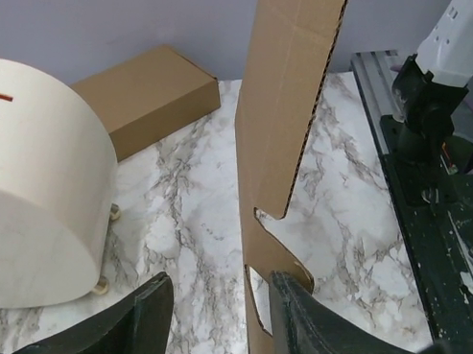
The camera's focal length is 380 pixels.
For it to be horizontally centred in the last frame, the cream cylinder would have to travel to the right.
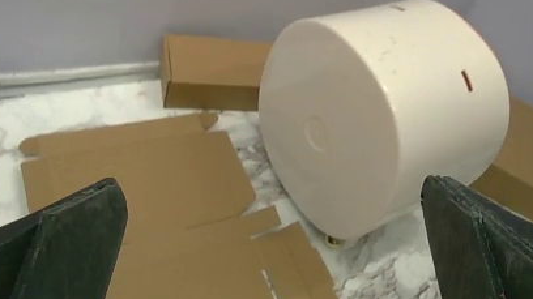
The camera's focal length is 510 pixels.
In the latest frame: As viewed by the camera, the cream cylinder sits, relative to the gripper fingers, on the right.
